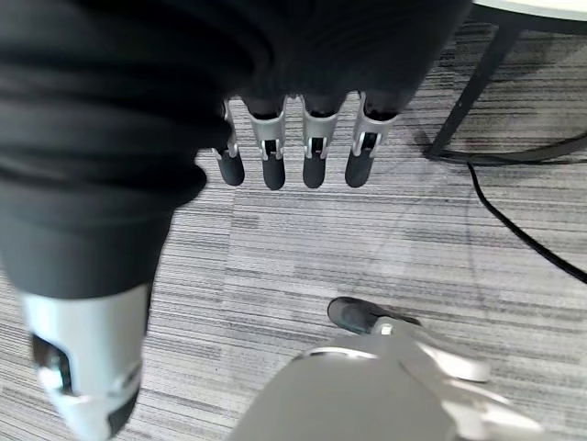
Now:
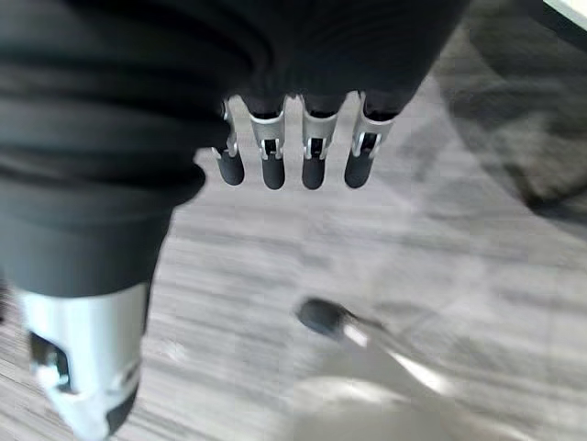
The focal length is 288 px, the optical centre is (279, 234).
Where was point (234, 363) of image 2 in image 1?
[182, 321]
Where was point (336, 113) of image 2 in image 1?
on the gripper
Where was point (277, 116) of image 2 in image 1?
on the gripper
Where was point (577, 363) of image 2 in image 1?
[486, 294]
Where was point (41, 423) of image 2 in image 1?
[19, 391]
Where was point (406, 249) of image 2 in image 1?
[327, 201]
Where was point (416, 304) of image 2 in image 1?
[338, 251]
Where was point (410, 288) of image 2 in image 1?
[332, 237]
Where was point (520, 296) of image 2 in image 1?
[429, 235]
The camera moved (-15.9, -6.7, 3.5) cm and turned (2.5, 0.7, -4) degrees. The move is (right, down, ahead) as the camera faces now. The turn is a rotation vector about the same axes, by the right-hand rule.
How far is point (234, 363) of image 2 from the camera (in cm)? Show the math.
Same point in image 1: (182, 321)
Lens distortion: small
Without the rotation = (182, 321) rotated by (-2.5, -0.7, 4) degrees = (170, 328)
Shift in x = 170 − 234 = -64 px
Pixels from centre = 170 − 279 = -109 px
Depth = (focal length × move right − pixels from centre × move ahead) / shift = (288 × (-15.9) − (-109) × 3.5) / (-64) = (-4579.2 − (-381.5)) / (-64) = -4197.7 / (-64) = 65.6 cm
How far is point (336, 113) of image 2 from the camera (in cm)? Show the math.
Same point in image 1: it moves with the camera, so can't triangulate
Depth ≈ 14.6 cm
